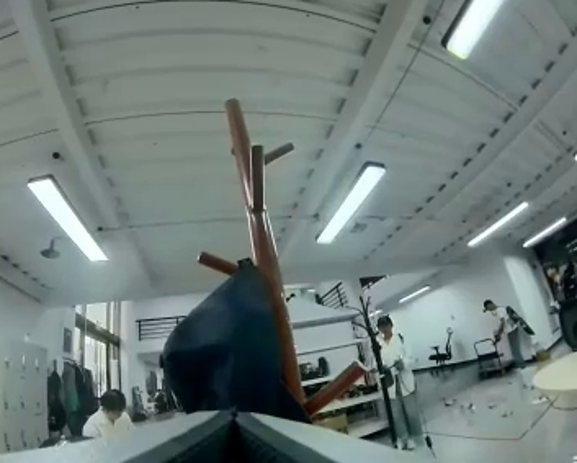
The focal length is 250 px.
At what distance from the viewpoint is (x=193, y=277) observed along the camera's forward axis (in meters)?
3.588

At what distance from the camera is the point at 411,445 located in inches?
81.84

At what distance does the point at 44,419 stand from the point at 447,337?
24.470 ft

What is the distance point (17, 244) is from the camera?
175.2cm

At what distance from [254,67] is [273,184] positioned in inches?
43.51

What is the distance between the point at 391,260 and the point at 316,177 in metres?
3.078

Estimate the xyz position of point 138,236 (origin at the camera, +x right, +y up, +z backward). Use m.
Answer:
(-1.668, 0.004, -2.452)

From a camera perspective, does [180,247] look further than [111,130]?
Yes

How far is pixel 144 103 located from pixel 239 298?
67.54 inches

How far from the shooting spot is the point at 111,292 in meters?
2.943

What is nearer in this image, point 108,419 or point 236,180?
point 108,419

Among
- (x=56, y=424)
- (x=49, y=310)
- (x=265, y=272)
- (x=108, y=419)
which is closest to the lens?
(x=265, y=272)

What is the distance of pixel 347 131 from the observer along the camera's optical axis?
1893 millimetres

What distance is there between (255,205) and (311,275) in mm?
3961

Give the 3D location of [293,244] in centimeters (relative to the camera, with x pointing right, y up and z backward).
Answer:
(6.4, -15.9, -309.3)

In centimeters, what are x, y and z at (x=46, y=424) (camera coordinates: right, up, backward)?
(-280.5, -216.0, -142.0)

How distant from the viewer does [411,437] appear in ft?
7.172

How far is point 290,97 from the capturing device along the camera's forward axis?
1.720m

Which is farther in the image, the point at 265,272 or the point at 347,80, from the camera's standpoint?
the point at 347,80

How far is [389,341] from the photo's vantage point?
2.653 m

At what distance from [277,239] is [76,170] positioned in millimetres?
2427

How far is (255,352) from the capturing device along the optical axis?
21.7 cm

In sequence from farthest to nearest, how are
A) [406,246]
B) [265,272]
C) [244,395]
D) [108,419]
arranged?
[406,246] > [108,419] > [265,272] > [244,395]
